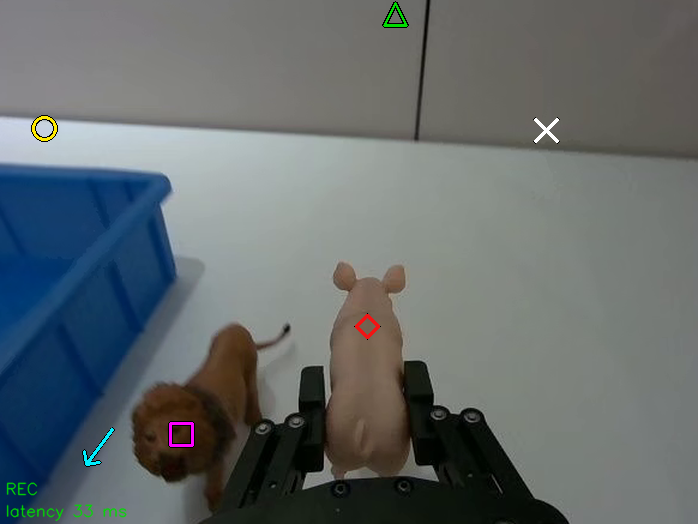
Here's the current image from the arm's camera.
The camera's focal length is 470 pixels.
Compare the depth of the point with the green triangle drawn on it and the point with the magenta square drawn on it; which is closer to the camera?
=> the point with the magenta square drawn on it
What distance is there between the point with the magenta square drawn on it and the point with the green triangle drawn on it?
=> 420 mm
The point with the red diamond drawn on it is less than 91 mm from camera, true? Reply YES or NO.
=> NO
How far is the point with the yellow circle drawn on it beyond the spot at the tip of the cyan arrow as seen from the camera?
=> 323 mm
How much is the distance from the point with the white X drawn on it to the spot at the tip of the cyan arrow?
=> 482 mm
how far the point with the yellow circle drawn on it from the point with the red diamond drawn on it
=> 544 mm
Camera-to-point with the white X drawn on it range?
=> 486 mm
